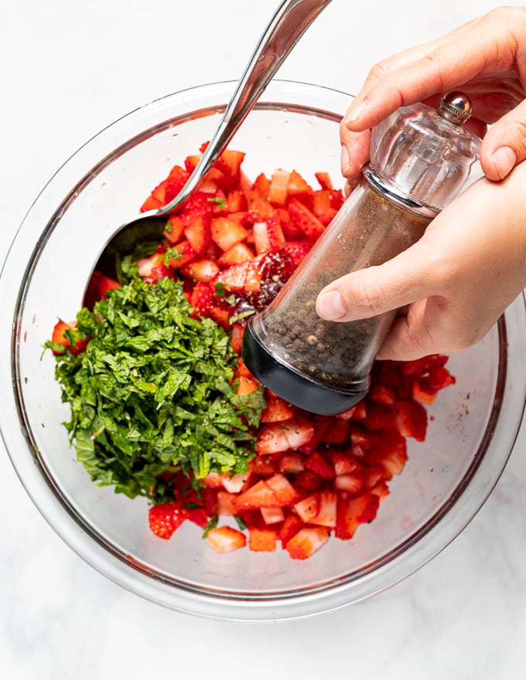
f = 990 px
1. Are the camera and the green herb pile separated by more than 700 mm?
No.
2. Let me know the depth of the pepper grinder. Answer in millimeters. No need to be exact. Digits only.
436
3. Tell me how far into the scene the black plastic grinder base sits, measured from the camera. Answer in millimeters. No need to be exact. Digits only.
454
4. Please report how much more distance separates the camera from the spot at (22, 458) than from the spot at (496, 36). Answer in millimeters. No need to be exact. Digits only.
77
5. Could you estimate how far the spot at (100, 24) is from the camera, in millimeters? No need to be exact. Digits only.
565
6. What's the depth to the spot at (238, 444), in millimeters? No need to be exact. Digits only.
507
7. dist the green herb pile at (154, 392) to the black plastic grinder base at (294, 380), in millimeters? No need to be exact. Digits only.
73
8. Length of the straight line joining the spot at (496, 36) and the pepper grinder at (360, 243), in millimeters? No need to be exact. Digits only.
111
